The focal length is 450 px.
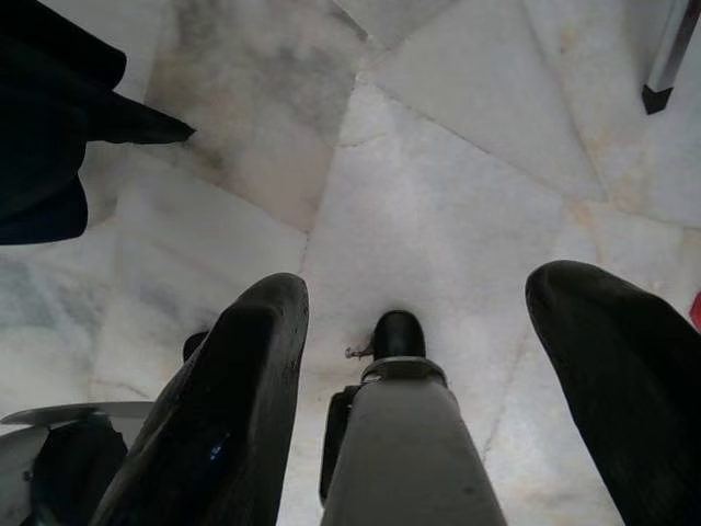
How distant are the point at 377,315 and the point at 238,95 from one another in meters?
0.371

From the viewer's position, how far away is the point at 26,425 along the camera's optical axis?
0.349m

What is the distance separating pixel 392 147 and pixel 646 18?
35.0cm

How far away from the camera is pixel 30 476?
0.303 meters

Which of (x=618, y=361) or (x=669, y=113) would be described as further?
(x=669, y=113)

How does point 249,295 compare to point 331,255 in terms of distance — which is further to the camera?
point 331,255

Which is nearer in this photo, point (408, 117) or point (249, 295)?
point (249, 295)

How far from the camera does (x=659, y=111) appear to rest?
55.5 cm

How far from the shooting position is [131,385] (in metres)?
0.671

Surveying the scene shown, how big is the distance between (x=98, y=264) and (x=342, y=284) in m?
0.380

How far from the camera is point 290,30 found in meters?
0.617

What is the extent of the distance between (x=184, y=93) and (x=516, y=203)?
1.637 feet

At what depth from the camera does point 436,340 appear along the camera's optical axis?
0.608 meters

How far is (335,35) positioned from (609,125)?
383 millimetres

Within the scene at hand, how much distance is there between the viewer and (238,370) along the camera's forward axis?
62 millimetres

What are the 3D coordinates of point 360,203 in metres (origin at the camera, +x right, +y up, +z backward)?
(0.011, 0.075, -0.613)

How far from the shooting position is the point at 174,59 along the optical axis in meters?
0.646

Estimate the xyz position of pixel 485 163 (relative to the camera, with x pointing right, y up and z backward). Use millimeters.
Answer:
(177, 125, -589)

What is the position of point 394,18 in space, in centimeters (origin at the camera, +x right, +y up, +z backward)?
(5.7, 32.5, -59.6)

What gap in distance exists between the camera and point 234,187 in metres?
0.639

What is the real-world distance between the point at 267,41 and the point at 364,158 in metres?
0.218
